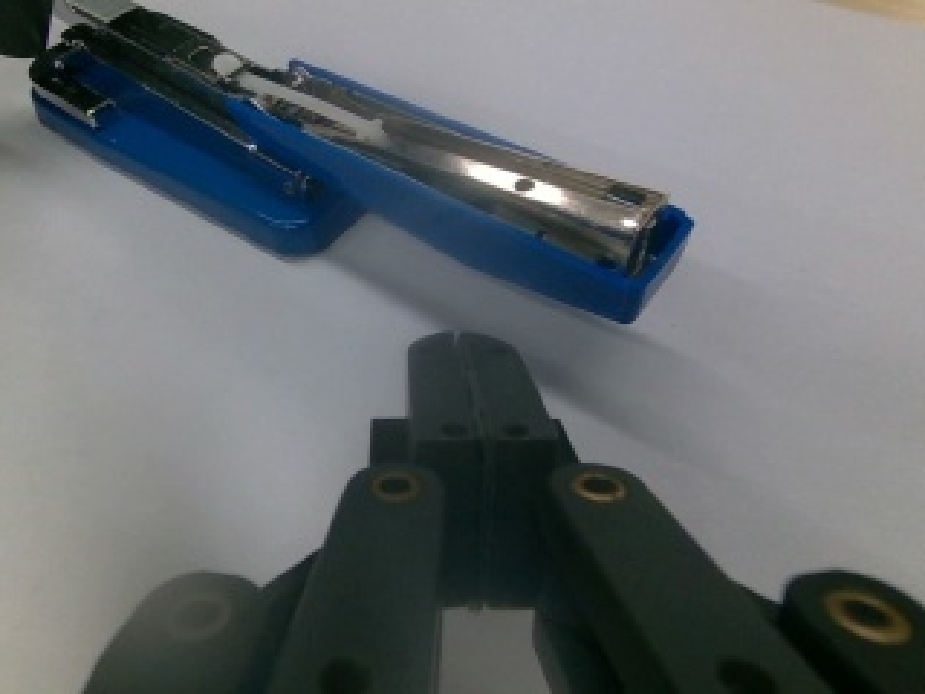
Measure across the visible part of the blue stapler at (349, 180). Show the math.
True size ≈ 4.1 cm
Opposite edges: (325, 246), (381, 94)
Size in the image = sqrt((381 - 325)^2 + (246 - 94)^2) = 162 px
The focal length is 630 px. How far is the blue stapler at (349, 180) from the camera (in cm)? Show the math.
Depth = focal length * true size / size in the image = 630 * 4.1 / 162 = 15.9 cm
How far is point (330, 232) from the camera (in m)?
0.169
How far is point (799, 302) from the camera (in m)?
0.150
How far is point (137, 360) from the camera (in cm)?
15.3
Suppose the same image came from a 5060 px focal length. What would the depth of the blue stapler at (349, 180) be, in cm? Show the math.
Depth = focal length * true size / size in the image = 5060 * 4.1 / 162 = 128.1 cm
